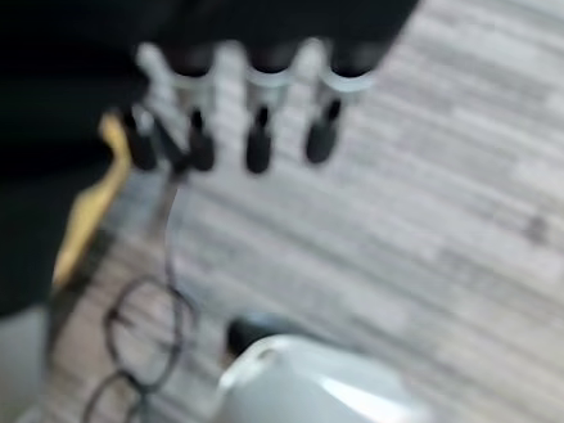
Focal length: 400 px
Measure how much further back point (x=545, y=268) is relative to point (x=71, y=170). No need to be exact. Spell it out.
Four hundred ninety-six millimetres

Measure how much further back point (x=546, y=76) is relative to point (x=297, y=36). No need to be exact. Spell it out.
Five hundred seventeen millimetres

depth from camera for point (x=210, y=223)
No need to be exact. Spell it out.
Five hundred seventy millimetres

Quick one: depth of point (x=353, y=385)? No need to be exact. Spell it out.
Two hundred five millimetres

How far off is point (x=515, y=178) from whoever took this picture? No need to be exact. Spell it out.
Five hundred eighty-two millimetres

Tell me the distance between point (x=545, y=268) and point (x=210, y=223). No need to be exact. Spell it out.
Four hundred thirty-four millimetres

